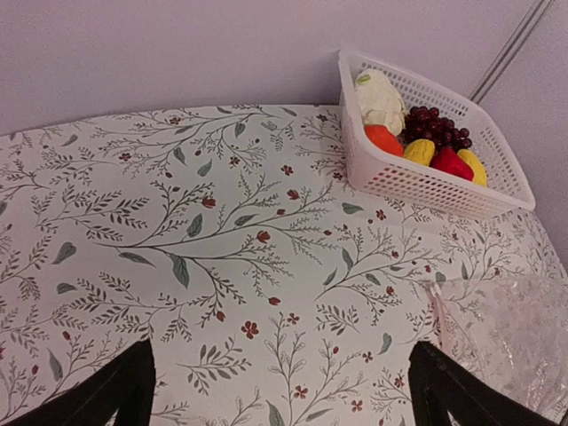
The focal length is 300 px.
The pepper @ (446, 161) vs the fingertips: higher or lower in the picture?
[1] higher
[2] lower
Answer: 1
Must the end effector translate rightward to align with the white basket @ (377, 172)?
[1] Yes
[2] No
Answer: 1
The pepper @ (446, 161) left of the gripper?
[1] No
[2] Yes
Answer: 1
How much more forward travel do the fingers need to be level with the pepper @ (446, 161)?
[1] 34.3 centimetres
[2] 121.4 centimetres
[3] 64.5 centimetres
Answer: 1
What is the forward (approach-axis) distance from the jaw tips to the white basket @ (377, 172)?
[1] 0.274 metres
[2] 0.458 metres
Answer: 1
